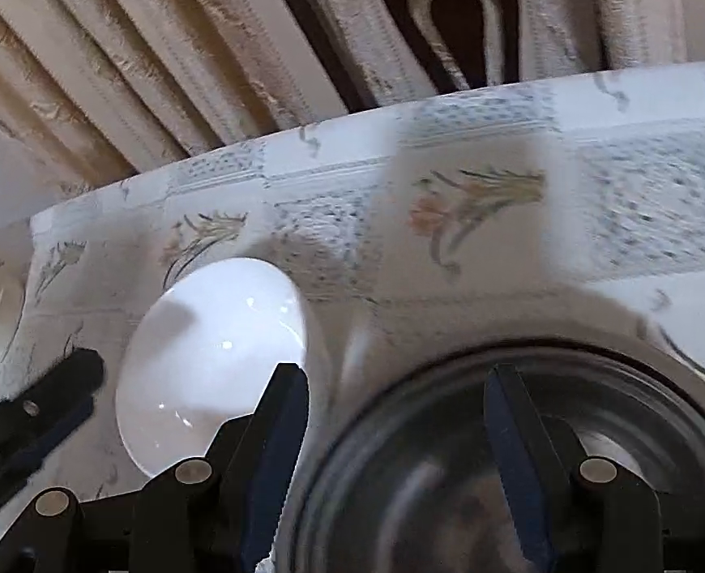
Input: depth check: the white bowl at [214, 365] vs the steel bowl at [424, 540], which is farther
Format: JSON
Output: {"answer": "white bowl"}
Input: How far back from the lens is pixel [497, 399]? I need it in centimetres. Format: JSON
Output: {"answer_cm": 10.5}
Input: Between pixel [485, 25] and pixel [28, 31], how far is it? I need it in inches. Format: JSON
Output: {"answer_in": 25.3}
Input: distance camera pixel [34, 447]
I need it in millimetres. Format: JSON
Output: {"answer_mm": 138}
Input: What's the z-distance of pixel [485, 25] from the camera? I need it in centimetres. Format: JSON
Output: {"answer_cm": 49.7}
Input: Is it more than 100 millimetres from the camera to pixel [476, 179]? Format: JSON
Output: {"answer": true}
